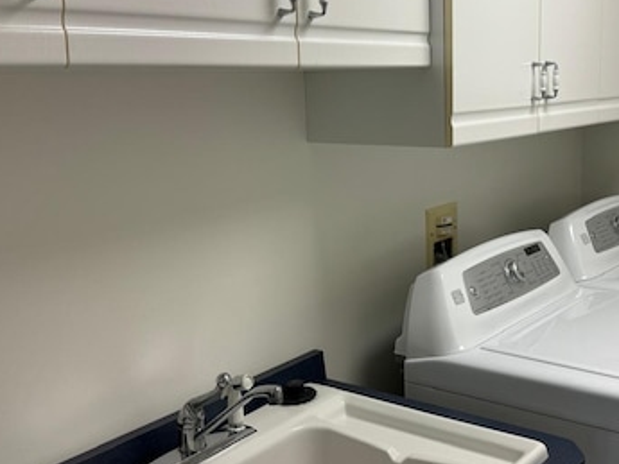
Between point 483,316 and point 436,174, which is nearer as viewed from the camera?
point 483,316

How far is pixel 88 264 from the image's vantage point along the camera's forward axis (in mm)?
1343

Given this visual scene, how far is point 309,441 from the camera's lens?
1501 mm

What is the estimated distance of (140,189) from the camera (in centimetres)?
141

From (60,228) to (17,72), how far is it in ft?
0.82

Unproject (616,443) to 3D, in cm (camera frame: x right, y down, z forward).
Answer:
(58, 40, 144)

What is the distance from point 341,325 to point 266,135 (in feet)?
1.65

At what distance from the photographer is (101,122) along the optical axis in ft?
4.38

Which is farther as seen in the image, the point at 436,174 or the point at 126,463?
the point at 436,174

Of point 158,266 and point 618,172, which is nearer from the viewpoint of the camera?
point 158,266

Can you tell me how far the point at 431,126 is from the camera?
1.45 m

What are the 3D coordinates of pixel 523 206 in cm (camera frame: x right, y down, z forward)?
(69, -8, 246)

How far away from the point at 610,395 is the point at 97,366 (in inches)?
35.9

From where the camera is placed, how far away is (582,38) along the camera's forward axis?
1837 millimetres

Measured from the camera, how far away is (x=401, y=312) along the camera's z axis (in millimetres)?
2007

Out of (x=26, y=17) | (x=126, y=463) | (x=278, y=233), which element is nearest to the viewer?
(x=26, y=17)

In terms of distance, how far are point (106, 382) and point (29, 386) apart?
14 cm

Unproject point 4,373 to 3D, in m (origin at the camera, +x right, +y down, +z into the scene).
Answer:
(-0.45, 0.21, 1.26)

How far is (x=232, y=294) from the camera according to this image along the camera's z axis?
62.4 inches

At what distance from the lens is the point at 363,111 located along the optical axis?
1558 millimetres

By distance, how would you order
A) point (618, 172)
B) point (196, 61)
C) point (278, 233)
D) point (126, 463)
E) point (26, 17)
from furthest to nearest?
point (618, 172) > point (278, 233) > point (126, 463) > point (196, 61) > point (26, 17)

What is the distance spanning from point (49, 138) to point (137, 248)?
0.25 metres

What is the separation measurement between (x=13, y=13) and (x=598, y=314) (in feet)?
4.80
